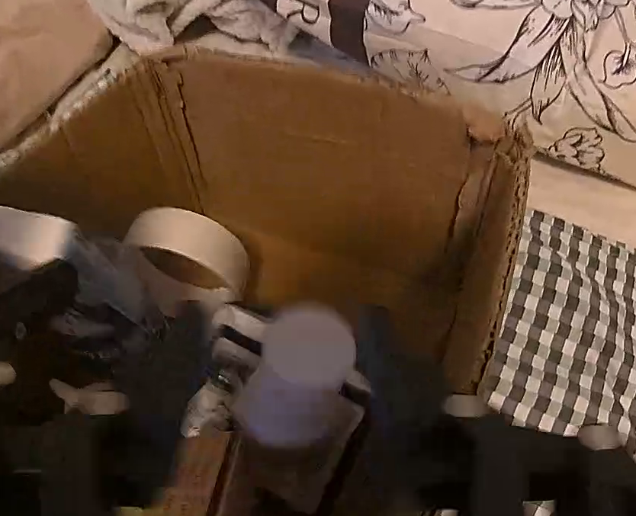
Of pixel [44, 395] and pixel [627, 197], which is a longer way from the camera?
pixel [627, 197]
Depth estimate for pixel [23, 283], please.
11.9 cm
Depth to pixel [566, 8], please.
31.3 cm
Pixel [239, 56] is how far from the camera?
24.1 cm
